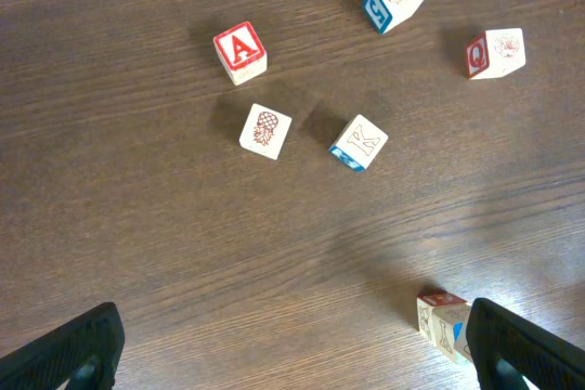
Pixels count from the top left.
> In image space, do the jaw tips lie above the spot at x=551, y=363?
yes
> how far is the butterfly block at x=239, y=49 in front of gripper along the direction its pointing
around 0.212m
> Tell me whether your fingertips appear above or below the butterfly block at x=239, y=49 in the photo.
below
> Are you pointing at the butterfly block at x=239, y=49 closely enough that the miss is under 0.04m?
no
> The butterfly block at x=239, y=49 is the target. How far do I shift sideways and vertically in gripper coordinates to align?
0.043m left; 0.055m up
